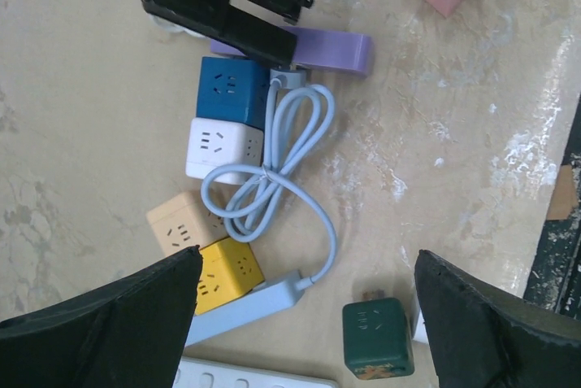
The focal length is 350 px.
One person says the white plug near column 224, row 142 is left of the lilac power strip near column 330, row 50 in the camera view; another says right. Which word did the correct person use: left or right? Left
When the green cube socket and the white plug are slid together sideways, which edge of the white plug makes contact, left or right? Right
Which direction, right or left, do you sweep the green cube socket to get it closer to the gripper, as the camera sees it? Left
